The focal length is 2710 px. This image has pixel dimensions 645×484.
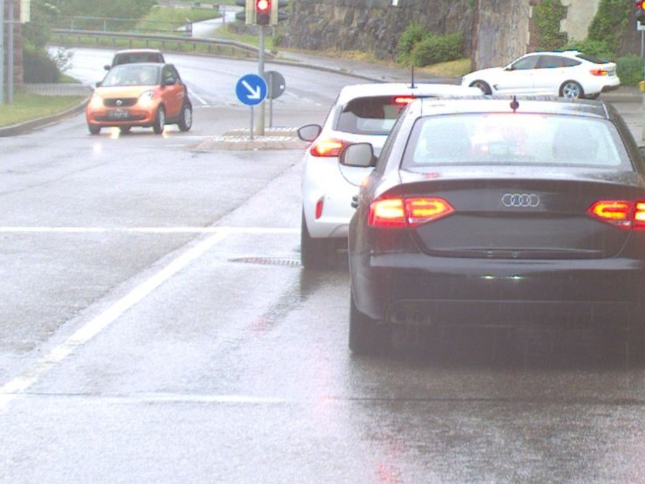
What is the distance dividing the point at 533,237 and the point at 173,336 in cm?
207

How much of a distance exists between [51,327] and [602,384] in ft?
10.7

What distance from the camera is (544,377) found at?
13711 millimetres

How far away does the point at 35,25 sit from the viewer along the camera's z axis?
78.6 meters

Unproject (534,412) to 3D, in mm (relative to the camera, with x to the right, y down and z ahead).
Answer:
(910, 726, 11601)

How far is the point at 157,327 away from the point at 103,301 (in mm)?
1327

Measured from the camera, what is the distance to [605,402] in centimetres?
1196

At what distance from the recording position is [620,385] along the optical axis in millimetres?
13500

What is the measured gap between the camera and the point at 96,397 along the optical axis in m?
12.2

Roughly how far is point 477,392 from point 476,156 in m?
1.19

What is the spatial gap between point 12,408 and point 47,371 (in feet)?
4.48

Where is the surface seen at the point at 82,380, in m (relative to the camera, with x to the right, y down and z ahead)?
(-1.12, 0.64, 12.83)

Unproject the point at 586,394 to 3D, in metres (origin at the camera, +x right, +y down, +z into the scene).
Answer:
(1.33, 0.76, 13.66)

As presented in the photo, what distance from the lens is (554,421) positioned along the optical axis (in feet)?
37.2

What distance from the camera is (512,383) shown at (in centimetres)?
1373

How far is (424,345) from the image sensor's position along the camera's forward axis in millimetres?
13965

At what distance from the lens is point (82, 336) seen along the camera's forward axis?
48.1 feet
